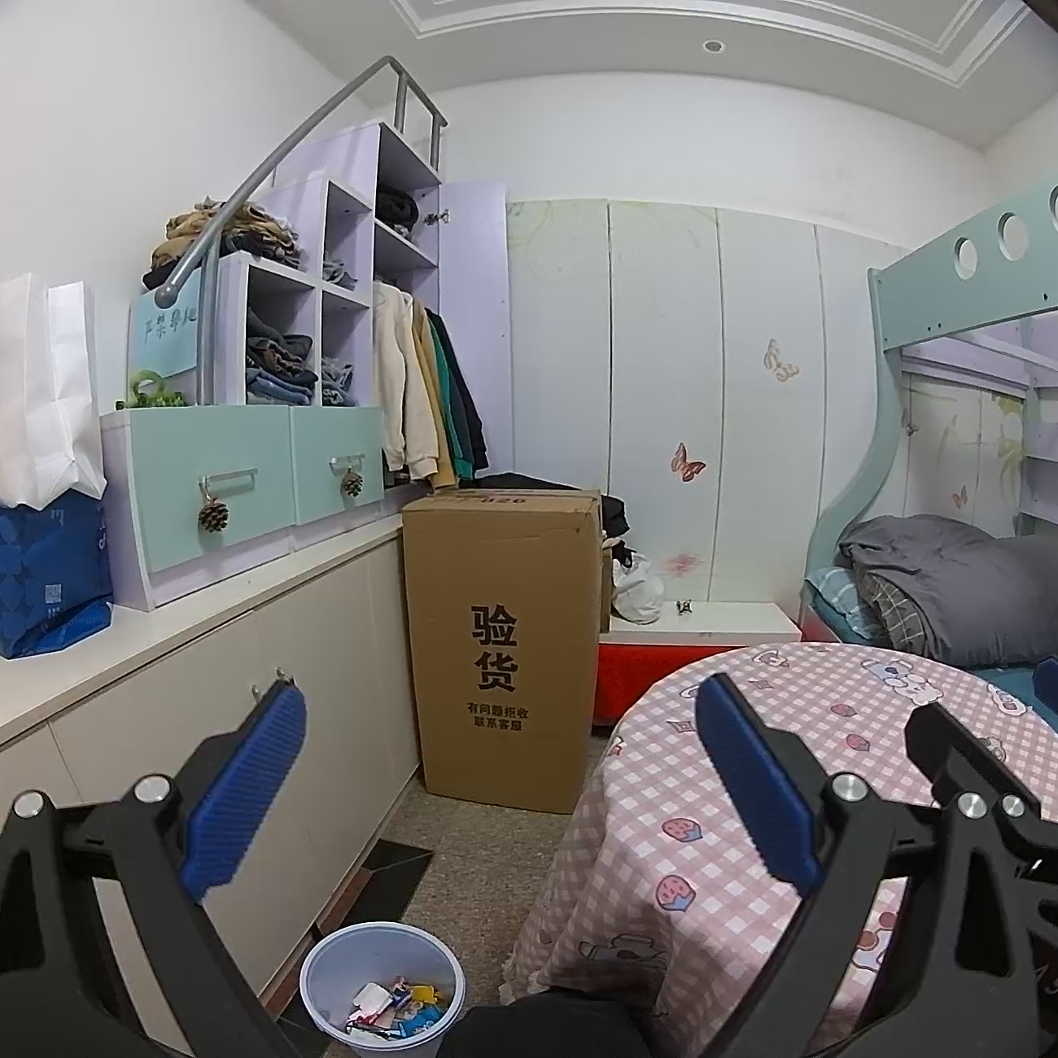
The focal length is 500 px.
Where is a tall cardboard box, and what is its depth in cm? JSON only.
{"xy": [500, 570], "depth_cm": 109.3}
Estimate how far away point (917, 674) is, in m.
0.472
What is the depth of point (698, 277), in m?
1.453
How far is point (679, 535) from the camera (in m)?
1.671
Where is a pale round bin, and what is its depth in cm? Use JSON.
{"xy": [360, 953], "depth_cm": 59.9}
